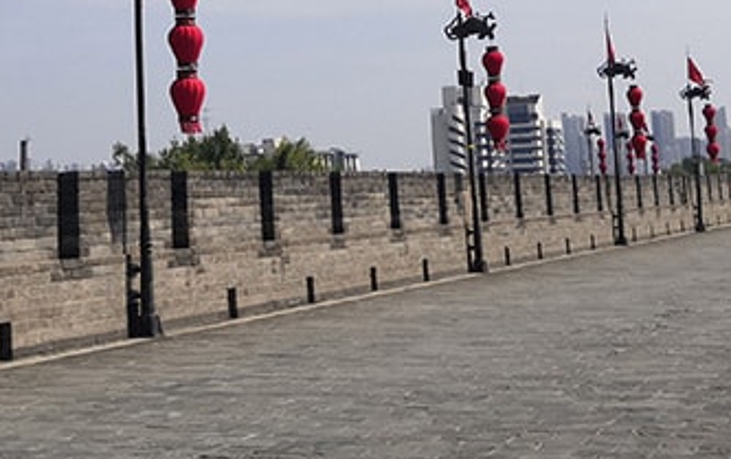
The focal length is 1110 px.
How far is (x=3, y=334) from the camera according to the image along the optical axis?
1327 centimetres

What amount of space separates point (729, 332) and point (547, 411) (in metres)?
4.78

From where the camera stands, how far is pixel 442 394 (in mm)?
9190

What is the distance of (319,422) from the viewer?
8265mm

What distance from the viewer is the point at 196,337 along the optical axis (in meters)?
14.9

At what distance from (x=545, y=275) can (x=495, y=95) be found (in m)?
5.89

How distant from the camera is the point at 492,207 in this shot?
26.6 m

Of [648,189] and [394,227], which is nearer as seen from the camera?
[394,227]

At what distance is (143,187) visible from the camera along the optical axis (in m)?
15.3

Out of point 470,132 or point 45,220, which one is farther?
point 470,132

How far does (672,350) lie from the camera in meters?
11.0

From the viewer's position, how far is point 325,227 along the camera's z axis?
19759 millimetres

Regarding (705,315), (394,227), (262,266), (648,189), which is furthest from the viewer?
(648,189)

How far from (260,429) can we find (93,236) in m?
7.30

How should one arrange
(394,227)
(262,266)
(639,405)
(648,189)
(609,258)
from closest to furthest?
(639,405) → (262,266) → (394,227) → (609,258) → (648,189)

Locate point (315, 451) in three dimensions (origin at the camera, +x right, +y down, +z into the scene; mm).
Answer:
(-299, 1398, 7271)

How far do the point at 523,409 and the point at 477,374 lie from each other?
1.89 m

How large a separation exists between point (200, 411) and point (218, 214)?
8227 millimetres

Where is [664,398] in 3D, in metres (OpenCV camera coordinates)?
(2.28, 1.30, 8.38)

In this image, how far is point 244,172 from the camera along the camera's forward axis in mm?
18192

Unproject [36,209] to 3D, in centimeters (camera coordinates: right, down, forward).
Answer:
(-387, -26, 1402)

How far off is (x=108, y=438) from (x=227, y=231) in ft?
30.2
